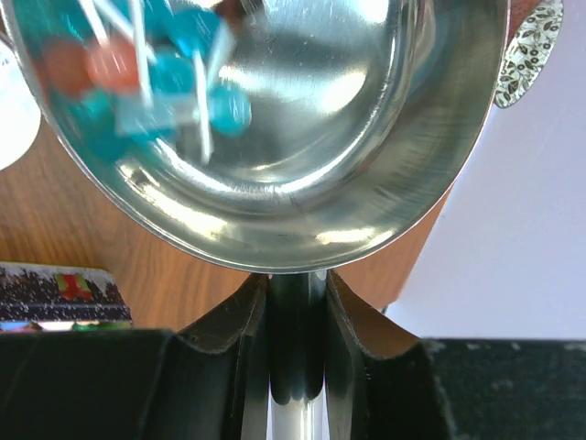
distance camera to the steel scoop near x=366, y=147	128 mm
distance camera to the spot at pixel x=236, y=185	120 mm
distance camera to the spot at pixel x=92, y=194	243 mm
distance camera to the spot at pixel x=145, y=170	106 mm
distance camera to the spot at pixel x=259, y=364	96 mm
distance camera to the spot at pixel x=194, y=176	115 mm
sensor-to-spot at pixel x=276, y=54 distance	119 mm
the spot at pixel x=194, y=176–the spot at pixel x=92, y=194 distance	167 mm
